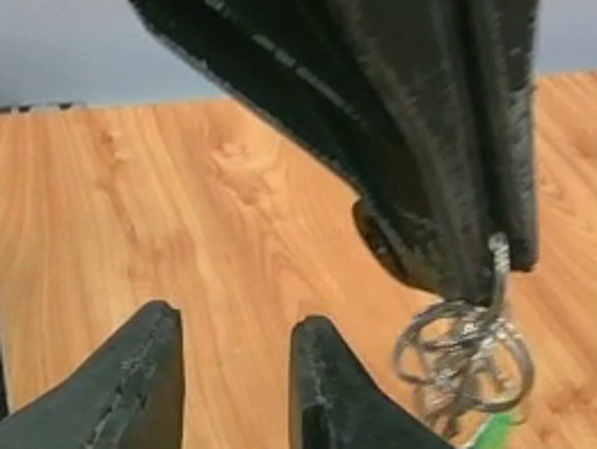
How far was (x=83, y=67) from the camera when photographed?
29.55 inches

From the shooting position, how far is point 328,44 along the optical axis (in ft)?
0.486

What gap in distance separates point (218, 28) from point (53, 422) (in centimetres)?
8.3

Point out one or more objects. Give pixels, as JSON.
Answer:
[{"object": "rings", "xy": [465, 358]}]

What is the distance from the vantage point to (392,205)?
167 millimetres

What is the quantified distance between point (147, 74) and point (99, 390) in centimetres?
68.8

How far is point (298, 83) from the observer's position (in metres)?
0.163

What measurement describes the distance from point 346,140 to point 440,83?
3.2 cm

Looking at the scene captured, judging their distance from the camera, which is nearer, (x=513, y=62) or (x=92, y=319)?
(x=513, y=62)

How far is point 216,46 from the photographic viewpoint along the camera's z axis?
16.3 centimetres

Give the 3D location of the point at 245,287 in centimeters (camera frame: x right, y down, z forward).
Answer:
(-3.0, 3.5, 56.0)

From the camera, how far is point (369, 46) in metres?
0.125

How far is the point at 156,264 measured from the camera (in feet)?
1.853

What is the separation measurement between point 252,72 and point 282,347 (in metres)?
0.373

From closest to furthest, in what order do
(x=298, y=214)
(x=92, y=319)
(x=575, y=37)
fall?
(x=92, y=319) < (x=298, y=214) < (x=575, y=37)

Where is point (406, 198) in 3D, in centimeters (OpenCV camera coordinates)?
(1.7, -0.4, 16.1)

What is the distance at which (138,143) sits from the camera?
66.1 cm
